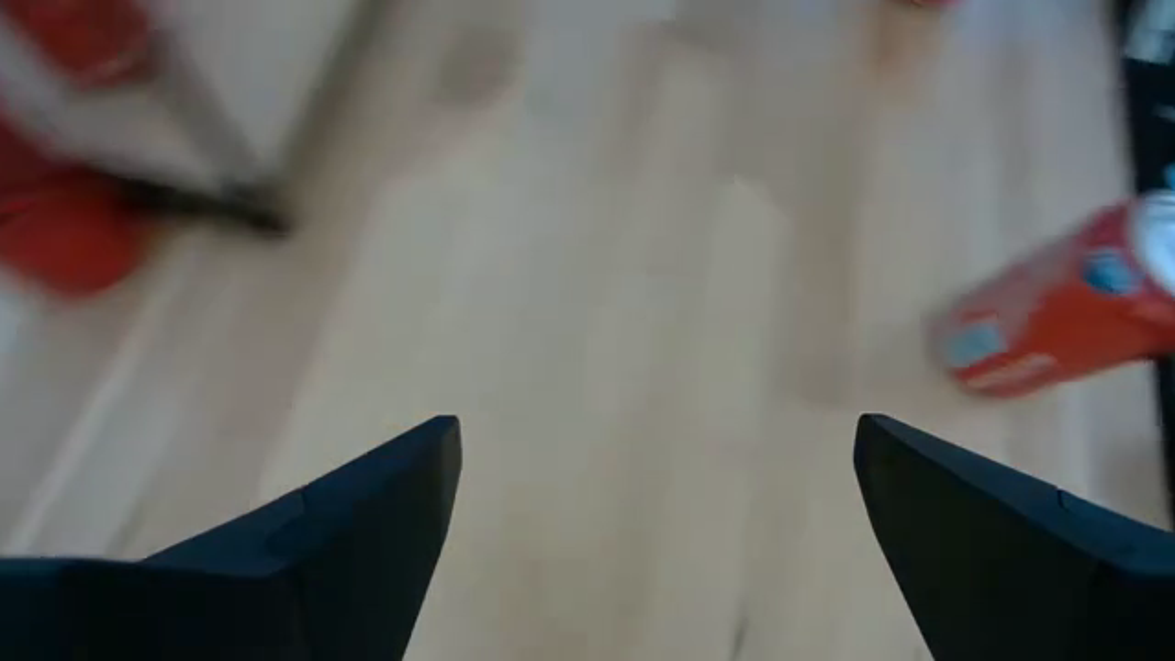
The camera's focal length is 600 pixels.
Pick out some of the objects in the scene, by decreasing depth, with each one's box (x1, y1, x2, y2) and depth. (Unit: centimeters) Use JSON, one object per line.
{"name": "black object", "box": [103, 173, 292, 239], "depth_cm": 30.6}
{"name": "red object", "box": [0, 0, 151, 86], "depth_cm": 27.0}
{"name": "red object", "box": [0, 171, 149, 297], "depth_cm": 26.6}
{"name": "red soda can", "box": [931, 191, 1175, 397], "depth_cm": 24.2}

